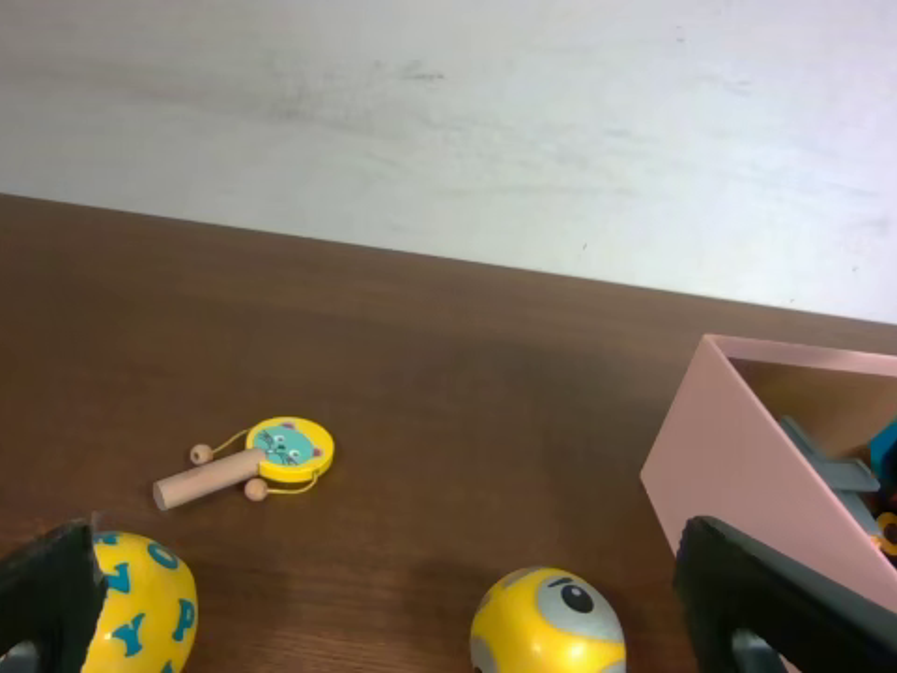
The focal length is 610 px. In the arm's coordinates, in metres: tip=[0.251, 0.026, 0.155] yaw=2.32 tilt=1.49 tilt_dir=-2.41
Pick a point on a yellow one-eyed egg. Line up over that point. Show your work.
Yellow one-eyed egg: pixel (544, 625)
Going straight down, the gripper lands: below the picture
Gap right in the picture: about 0.069 m
Gap up in the picture: about 0.068 m
Picture right, in the arm's axes = (cos(yaw), sin(yaw)) = (cos(2.32), sin(2.32)) = (-0.681, 0.732)
Picture up, in the arm's axes = (-sin(yaw), cos(yaw)) = (-0.732, -0.681)
Move = gap right * picture right + gap up * picture up = 0.069 * (-0.681, 0.732) + 0.068 * (-0.732, -0.681) = (-0.097, 0.004) m
Goal = tip + move = (0.251, 0.026) + (-0.097, 0.004) = (0.154, 0.030) m
Length of the move = sqrt((-0.097)^2 + 0.004^2) = 0.097 m
Lined up before moving (within 0.02 m)? 0.097 >= 0.02, so no
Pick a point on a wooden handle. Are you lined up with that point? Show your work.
Wooden handle: pixel (191, 485)
Going straight down, the gripper lands: below the picture
Gap right in the picture: about -0.083 m
Gap up in the picture: about 0.158 m
Picture right, in the arm's axes = (cos(yaw), sin(yaw)) = (cos(2.32), sin(2.32)) = (-0.681, 0.732)
Picture up, in the arm's axes = (-sin(yaw), cos(yaw)) = (-0.732, -0.681)
Move = gap right * picture right + gap up * picture up = -0.083 * (-0.681, 0.732) + 0.158 * (-0.732, -0.681) = (-0.059, -0.168) m
Goal = tip + move = (0.251, 0.026) + (-0.059, -0.168) = (0.192, -0.142) m
Length of the move = sqrt((-0.059)^2 + (-0.168)^2) = 0.178 m
Lined up (within 0.02 m)? 0.178 >= 0.02, so no
